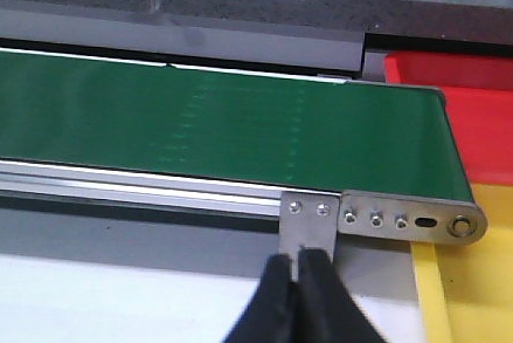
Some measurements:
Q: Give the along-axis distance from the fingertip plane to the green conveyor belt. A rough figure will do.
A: roughly 0.27 meters
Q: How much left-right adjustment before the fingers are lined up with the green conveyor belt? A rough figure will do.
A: 0.20 meters to the left
